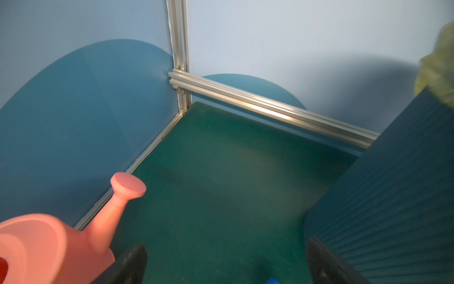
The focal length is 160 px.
**What is the separation between the fingertips and the pink watering can?
[A] 171 millimeters [B] 87 millimeters**
[A]

